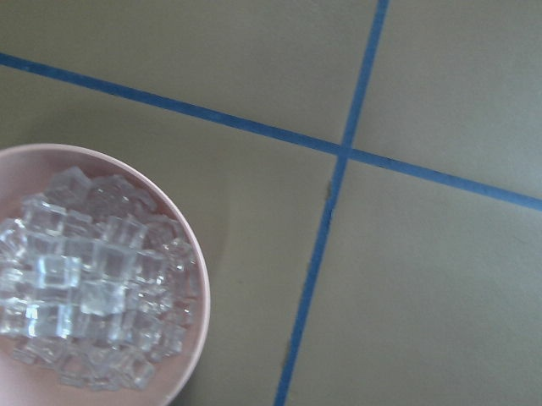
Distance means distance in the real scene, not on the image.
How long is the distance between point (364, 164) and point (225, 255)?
0.152m

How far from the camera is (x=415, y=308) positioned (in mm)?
367

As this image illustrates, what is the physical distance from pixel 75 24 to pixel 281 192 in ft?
0.770

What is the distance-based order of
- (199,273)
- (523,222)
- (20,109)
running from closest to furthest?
(199,273), (20,109), (523,222)

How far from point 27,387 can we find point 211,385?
0.147 metres

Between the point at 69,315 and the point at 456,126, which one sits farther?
the point at 456,126

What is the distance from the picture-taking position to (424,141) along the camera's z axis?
1.189ft

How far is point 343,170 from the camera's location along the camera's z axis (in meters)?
0.359

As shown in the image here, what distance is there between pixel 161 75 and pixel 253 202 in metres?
0.140

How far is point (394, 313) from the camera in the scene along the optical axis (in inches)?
14.41

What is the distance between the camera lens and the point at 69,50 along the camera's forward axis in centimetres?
34.4

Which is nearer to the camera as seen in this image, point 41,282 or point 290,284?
point 41,282

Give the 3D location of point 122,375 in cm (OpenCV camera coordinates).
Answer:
(-11.3, 13.1, 29.5)

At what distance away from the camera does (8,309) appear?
0.289m

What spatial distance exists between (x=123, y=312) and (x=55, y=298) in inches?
2.03

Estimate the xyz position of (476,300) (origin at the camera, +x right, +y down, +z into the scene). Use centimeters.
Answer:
(19.3, 9.4, 37.0)

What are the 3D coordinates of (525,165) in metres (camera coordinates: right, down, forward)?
(0.239, -0.034, 0.368)

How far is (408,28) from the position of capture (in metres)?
0.358

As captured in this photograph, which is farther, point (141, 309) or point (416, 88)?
point (416, 88)

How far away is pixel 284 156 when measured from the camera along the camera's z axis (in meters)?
0.356

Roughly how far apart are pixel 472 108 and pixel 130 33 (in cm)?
31.8

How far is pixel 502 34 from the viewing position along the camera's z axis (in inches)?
14.29

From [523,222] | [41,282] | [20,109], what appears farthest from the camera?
[523,222]
